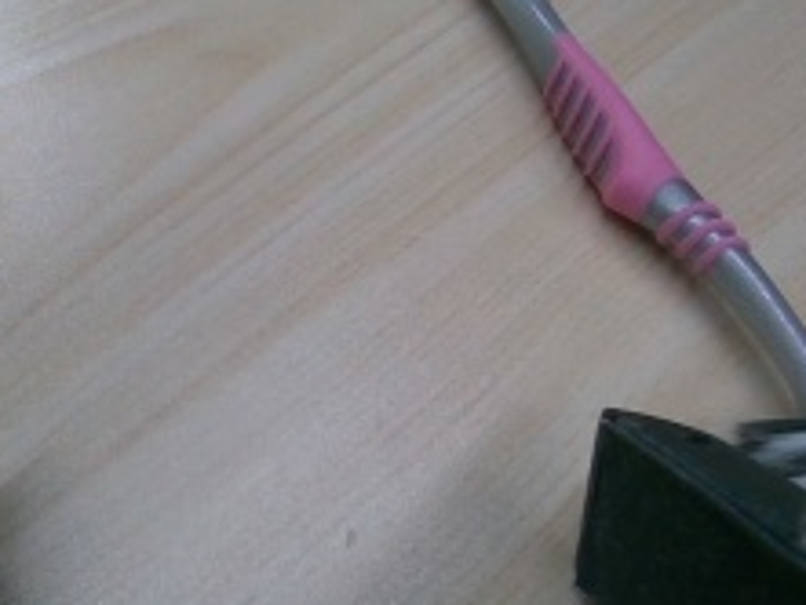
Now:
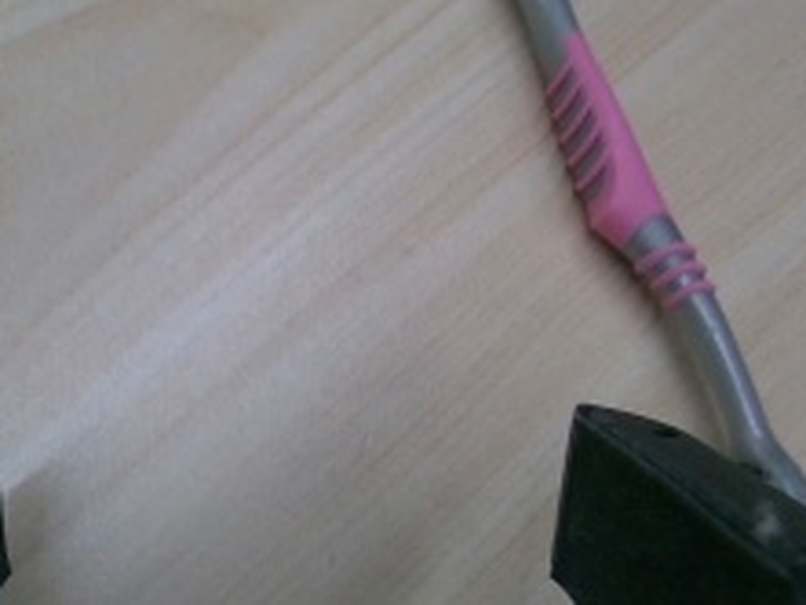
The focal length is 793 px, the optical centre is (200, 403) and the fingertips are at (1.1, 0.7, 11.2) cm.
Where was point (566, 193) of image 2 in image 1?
[577, 181]
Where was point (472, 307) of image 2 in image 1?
[486, 286]
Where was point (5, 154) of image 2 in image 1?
[12, 168]
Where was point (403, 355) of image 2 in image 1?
[416, 331]
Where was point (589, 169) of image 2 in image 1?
[594, 149]
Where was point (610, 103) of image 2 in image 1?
[608, 86]
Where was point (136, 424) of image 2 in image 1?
[130, 404]
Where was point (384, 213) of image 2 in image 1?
[387, 206]
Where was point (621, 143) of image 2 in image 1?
[624, 119]
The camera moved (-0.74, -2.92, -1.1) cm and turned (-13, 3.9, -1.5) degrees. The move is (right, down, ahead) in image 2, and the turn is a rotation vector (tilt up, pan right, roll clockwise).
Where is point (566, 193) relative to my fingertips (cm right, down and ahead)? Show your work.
Same point in image 1: (577, 181)
Lens distortion: small
With the camera's turn undone = (577, 181) rotated by (13, -3.9, 1.5) degrees = (552, -9)
Disparity in y = -9 − 193 = -202 px
Pixels from centre = -9 − 403 = -412 px
Depth = (focal length × move down − pixels from centre × move ahead) / disparity = (793 × (-2.92) − (-412) × (-1.1)) / (-202) = (-2315.56 − 453.2) / (-202) = -2768.76 / (-202) = 13.7 cm
Right of the camera = (x − centre x) × depth / focal length = (566 − 200) × 13.7 / 793 = 6.3 cm
Down from the camera = (y − centre y) × depth / focal length = (193 − 403) × 13.7 / 793 = -3.6 cm
Offset = (right, down, depth) − fingertips = (6.3, -3.6, 13.7) − (1.1, 0.7, 11.2) = (5.2, -4.3, 2.5) cm
Is that point where the fingertips would close? no
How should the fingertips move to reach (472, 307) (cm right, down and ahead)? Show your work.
Same point in image 1: (486, 286)
Lens distortion: small
With the camera's turn undone = (486, 286) rotated by (13, -3.9, 1.5) degrees = (447, 105)
Disparity in y = 105 − 307 = -202 px
Pixels from centre = 105 − 403 = -298 px
Depth = (focal length × move down − pixels from centre × move ahead) / disparity = (793 × (-2.92) − (-298) × (-1.1)) / (-202) = (-2315.56 − 327.8) / (-202) = -2643.36 / (-202) = 13.1 cm
Right of the camera = (x − centre x) × depth / focal length = (472 − 200) × 13.1 / 793 = 4.5 cm
Down from the camera = (y − centre y) × depth / focal length = (307 − 403) × 13.1 / 793 = -1.6 cm
Offset = (right, down, depth) − fingertips = (4.5, -1.6, 13.1) − (1.1, 0.7, 11.2) = (3.4, -2.3, 1.9) cm
Is that point where the fingertips would close? no
